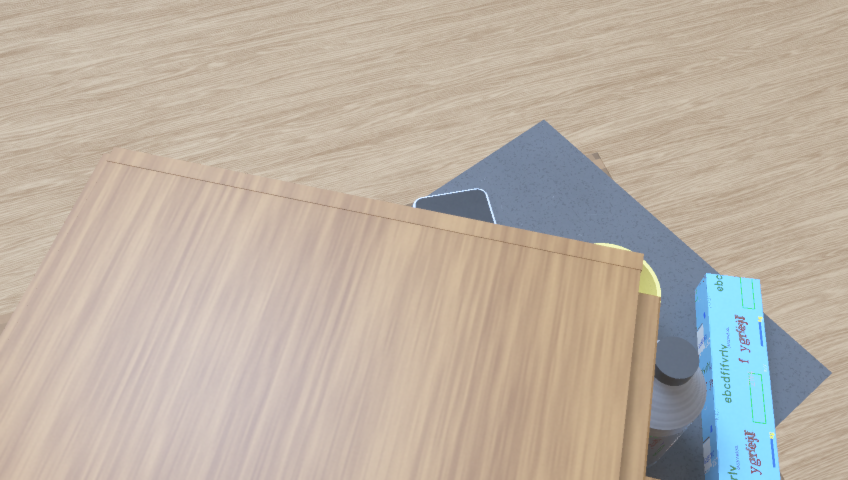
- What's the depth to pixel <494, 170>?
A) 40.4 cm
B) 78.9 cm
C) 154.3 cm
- B
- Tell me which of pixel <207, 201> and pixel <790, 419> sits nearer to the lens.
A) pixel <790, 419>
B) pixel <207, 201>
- B
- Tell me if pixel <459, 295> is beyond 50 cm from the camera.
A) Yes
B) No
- B
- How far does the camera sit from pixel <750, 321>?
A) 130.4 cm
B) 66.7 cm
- B
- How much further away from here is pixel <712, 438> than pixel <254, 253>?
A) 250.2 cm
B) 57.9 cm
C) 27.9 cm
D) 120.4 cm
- C
